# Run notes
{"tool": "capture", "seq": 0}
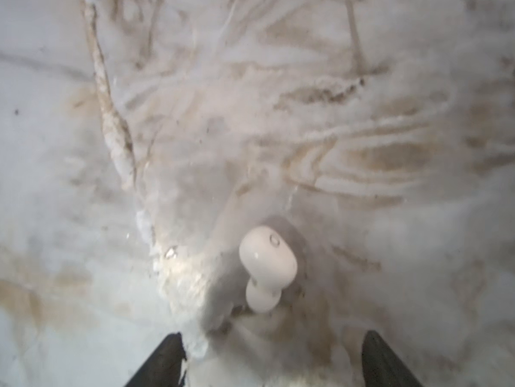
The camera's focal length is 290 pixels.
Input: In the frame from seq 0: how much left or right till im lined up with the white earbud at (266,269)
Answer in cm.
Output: 0.1 to the left
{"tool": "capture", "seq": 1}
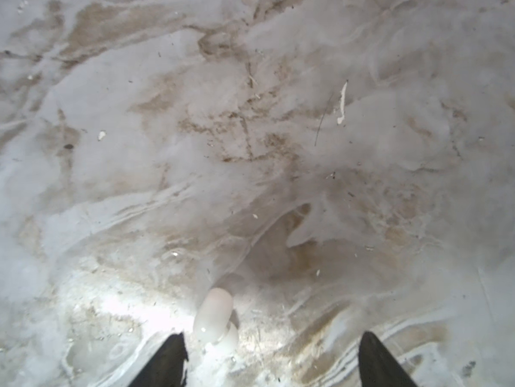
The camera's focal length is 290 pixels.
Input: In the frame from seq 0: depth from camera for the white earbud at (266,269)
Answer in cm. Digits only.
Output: 9.7
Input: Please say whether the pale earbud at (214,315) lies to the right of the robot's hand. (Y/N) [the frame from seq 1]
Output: N
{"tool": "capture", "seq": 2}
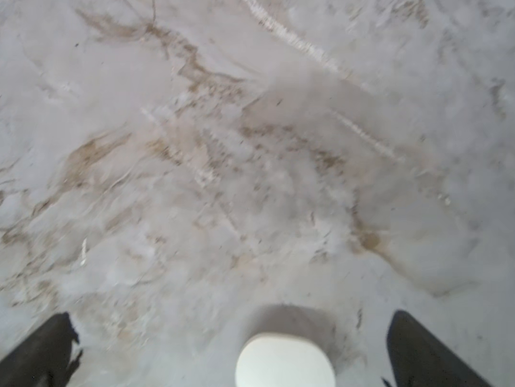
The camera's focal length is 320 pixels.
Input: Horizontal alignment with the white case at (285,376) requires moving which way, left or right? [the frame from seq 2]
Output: right
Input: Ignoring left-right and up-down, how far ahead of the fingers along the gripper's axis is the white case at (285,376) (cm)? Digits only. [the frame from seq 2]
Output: 5.2
